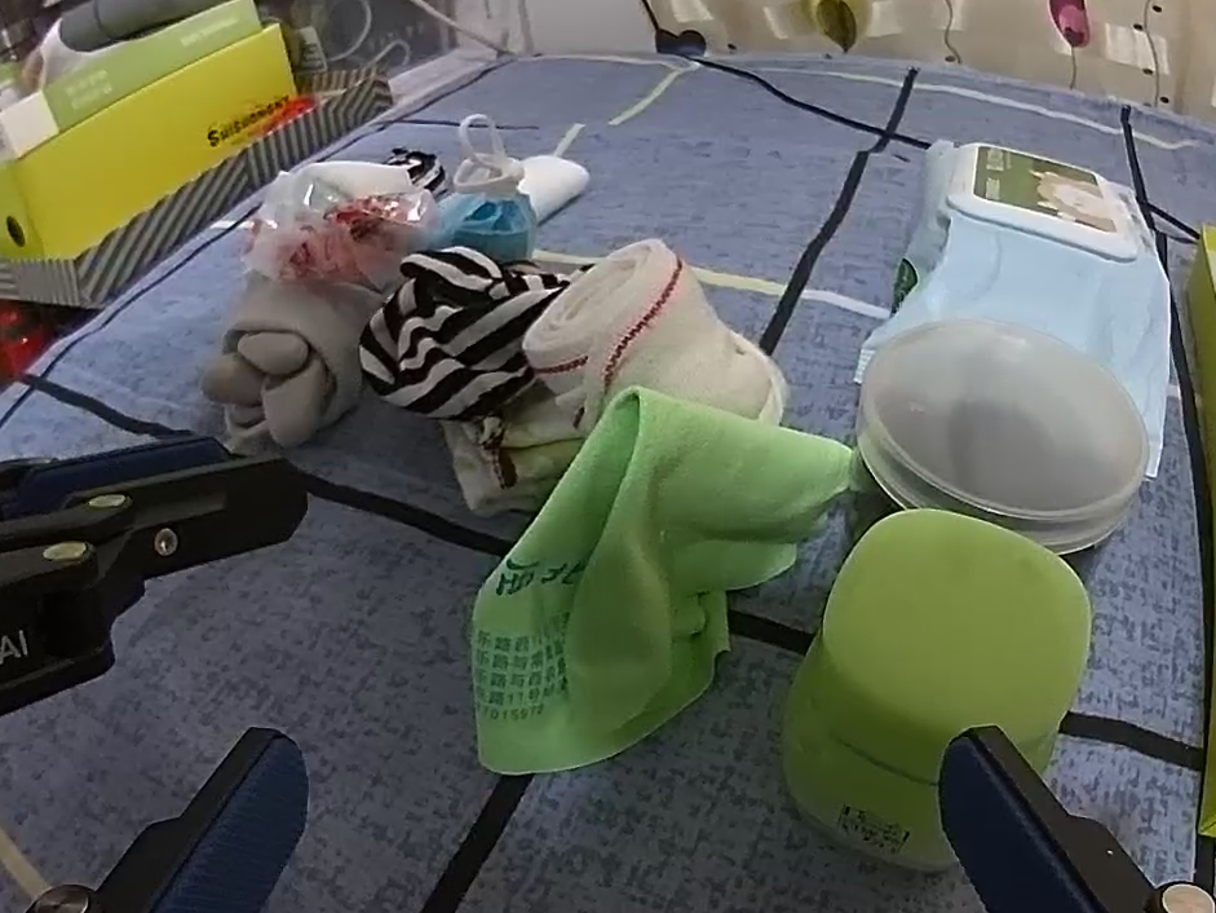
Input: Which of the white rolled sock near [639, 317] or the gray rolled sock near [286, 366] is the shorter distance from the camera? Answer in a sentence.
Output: I'd say the white rolled sock.
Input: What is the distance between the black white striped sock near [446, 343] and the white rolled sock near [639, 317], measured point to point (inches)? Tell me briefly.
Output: 2.7 inches
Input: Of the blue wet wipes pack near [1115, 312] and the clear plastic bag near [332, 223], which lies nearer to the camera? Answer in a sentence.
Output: Pretty sure it's the blue wet wipes pack.
